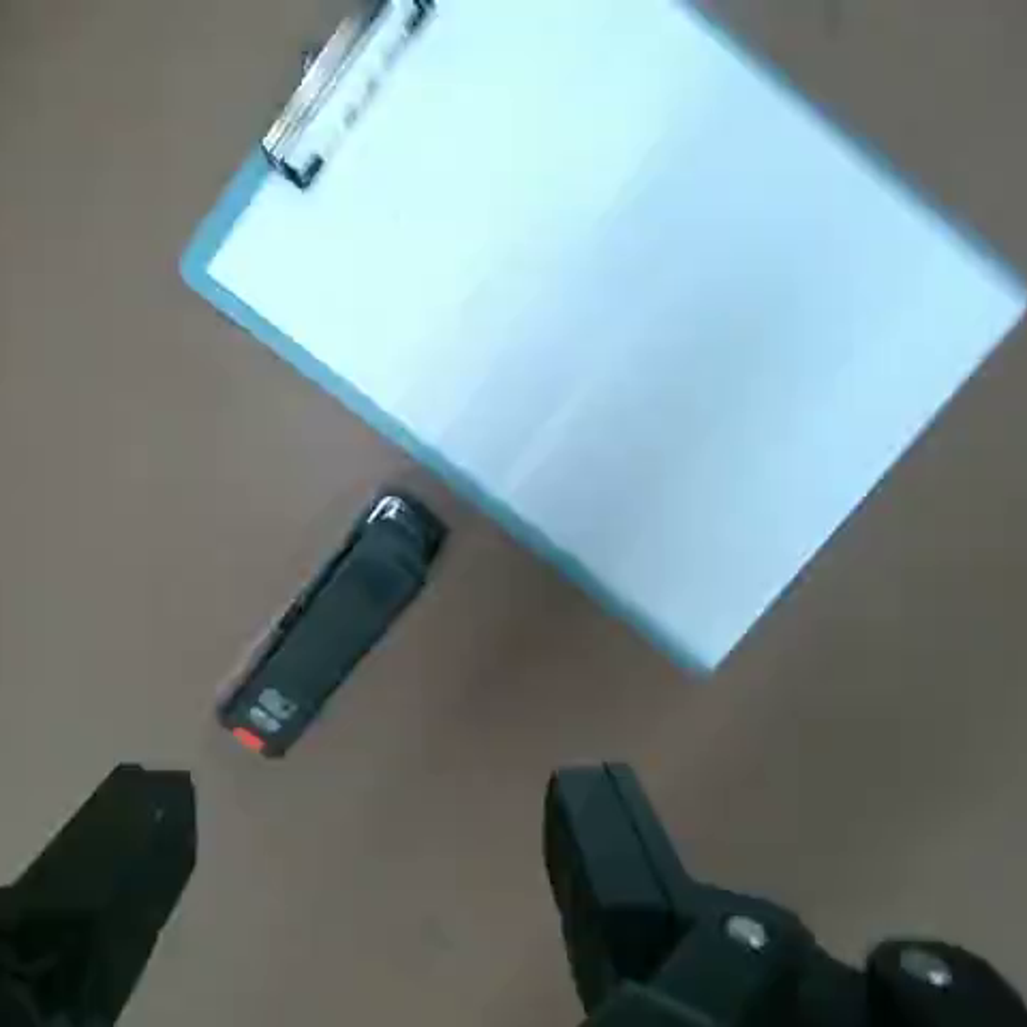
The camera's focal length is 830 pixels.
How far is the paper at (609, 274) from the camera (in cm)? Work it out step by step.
True span ~ 30.7 cm
Edge pixels: (321, 55), (878, 478)
Span in the image = sqrt((878 - 321)**2 + (478 - 55)**2) = 699 px
Depth = focal length * true span / span in the image = 830 * 30.7 / 699 = 36.5 cm
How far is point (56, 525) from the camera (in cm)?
38.9
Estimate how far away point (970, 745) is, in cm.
39.2
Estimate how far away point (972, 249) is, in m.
0.356
